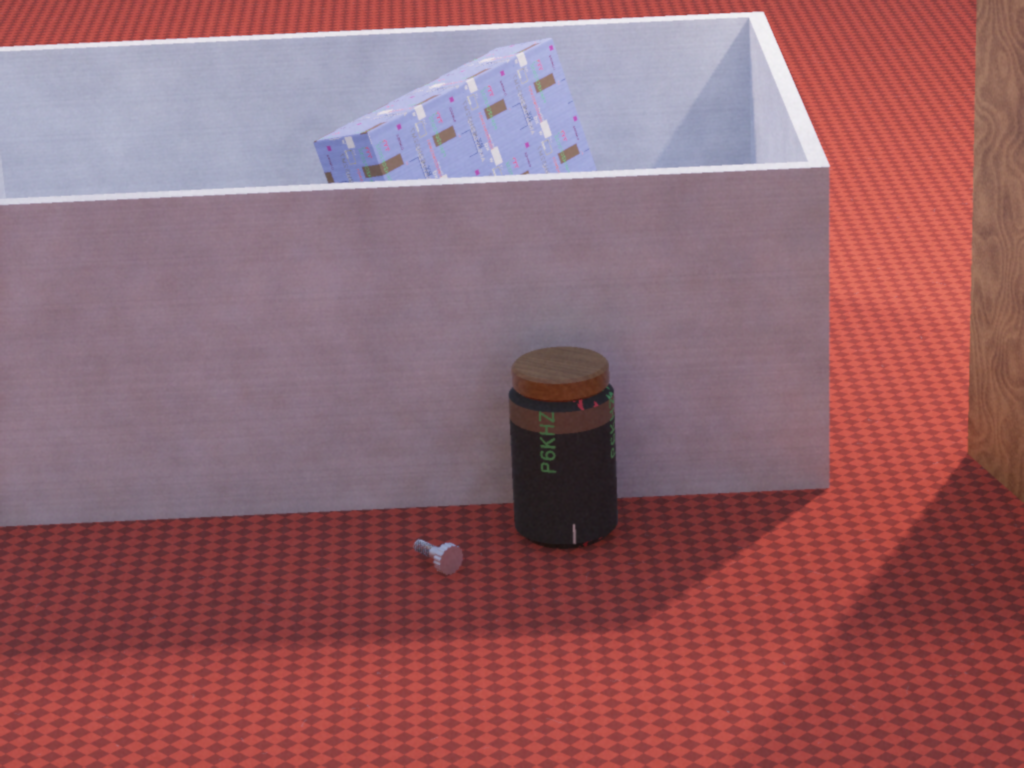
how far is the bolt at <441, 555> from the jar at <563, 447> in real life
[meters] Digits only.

0.10

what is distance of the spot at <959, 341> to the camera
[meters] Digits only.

2.03

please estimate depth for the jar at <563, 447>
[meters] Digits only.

1.69

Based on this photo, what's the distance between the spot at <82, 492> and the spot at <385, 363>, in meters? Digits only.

0.22

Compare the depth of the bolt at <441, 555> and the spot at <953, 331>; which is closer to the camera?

bolt at <441, 555>

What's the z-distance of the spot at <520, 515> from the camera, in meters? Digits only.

1.73

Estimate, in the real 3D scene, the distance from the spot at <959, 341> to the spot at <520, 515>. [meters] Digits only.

0.46

